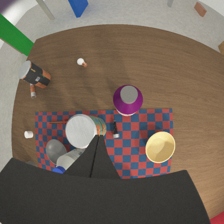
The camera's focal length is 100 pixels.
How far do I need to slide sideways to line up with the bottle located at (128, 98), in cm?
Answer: Right 5 cm.
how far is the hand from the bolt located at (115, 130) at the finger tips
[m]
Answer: Roughly 0.14 m.
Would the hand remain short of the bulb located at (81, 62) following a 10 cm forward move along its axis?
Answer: Yes.
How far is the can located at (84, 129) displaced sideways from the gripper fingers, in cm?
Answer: Left 3 cm.
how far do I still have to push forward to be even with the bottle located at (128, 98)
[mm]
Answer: Roughly 48 mm.
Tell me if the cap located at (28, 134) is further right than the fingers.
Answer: No.
